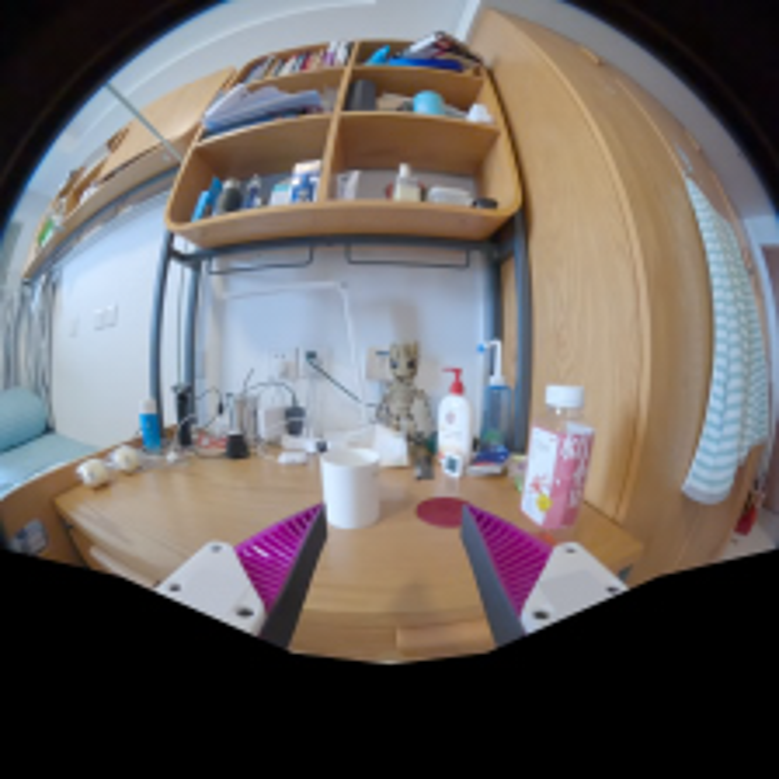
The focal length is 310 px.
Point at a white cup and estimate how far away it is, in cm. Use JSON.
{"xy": [356, 485], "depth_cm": 34.0}
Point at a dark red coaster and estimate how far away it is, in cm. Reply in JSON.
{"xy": [446, 512], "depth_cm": 39.2}
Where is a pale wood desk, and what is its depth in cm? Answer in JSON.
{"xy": [210, 523], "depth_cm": 31.4}
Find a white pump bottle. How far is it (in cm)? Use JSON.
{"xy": [453, 426], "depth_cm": 56.1}
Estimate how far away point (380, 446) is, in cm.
57.4
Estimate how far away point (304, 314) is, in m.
0.758
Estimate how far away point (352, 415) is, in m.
0.784
